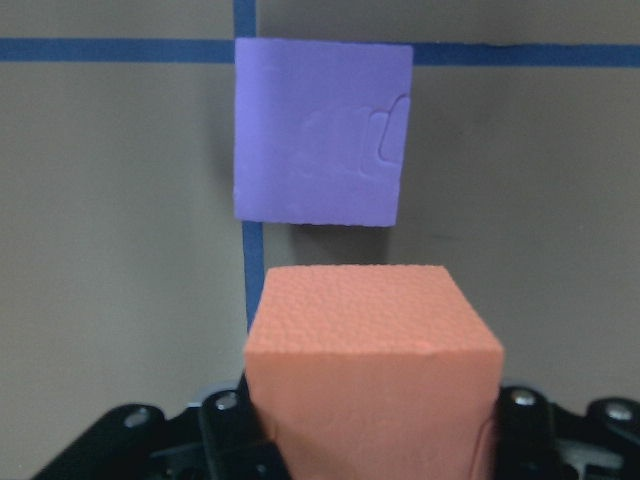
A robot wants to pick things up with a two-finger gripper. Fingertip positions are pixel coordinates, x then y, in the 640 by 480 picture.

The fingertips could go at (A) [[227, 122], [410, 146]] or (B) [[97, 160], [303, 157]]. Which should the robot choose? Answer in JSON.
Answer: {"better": "A", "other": "finger_hits_object"}

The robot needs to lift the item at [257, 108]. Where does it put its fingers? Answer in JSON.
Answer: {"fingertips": [[219, 128], [420, 134]]}

